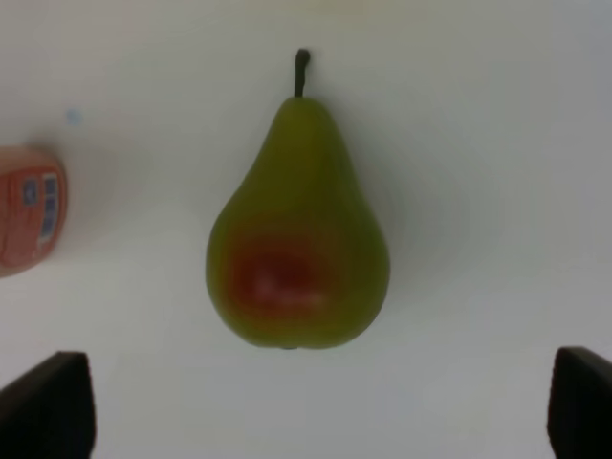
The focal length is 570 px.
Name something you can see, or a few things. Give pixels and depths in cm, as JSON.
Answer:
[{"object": "pink bottle", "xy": [30, 210], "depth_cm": 23.9}, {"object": "pear", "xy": [296, 240], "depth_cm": 19.8}]

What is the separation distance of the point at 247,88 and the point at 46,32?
0.305 ft

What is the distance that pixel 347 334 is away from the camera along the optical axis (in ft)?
0.692

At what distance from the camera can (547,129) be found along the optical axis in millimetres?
250

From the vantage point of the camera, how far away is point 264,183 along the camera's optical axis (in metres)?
0.214

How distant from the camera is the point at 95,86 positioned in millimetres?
261

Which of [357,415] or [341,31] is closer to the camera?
[341,31]

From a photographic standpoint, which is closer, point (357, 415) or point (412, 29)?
point (412, 29)

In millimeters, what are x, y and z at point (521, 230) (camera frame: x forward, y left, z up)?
(257, -95, 1)

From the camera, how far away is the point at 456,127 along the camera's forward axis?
0.829 ft

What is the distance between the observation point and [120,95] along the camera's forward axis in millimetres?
261

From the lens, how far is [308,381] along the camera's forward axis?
27.4 cm

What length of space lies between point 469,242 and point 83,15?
0.199 meters

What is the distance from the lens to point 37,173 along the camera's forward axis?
243 millimetres

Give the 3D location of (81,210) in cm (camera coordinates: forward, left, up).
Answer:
(27.0, 10.4, 1.1)

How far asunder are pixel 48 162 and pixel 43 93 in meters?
0.034
